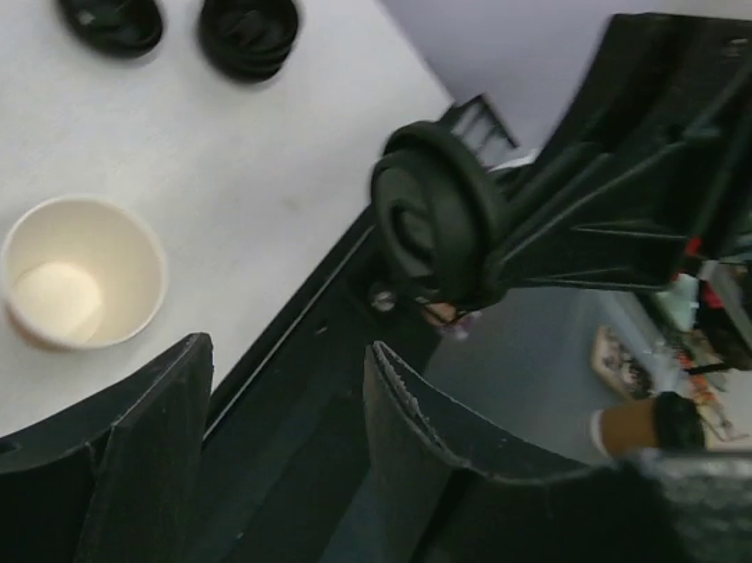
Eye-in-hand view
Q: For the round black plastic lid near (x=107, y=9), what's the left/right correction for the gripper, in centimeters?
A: Close to 16.3 centimeters left.
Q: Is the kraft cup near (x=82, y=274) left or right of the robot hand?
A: Going by the photo, left.
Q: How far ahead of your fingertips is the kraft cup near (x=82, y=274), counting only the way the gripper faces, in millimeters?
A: Around 162 millimeters forward.
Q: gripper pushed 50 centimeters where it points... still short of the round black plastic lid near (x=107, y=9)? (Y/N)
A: N
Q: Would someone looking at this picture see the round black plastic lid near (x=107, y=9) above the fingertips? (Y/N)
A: Y.
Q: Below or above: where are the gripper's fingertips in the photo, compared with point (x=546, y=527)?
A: In the photo, the gripper's fingertips are above point (x=546, y=527).
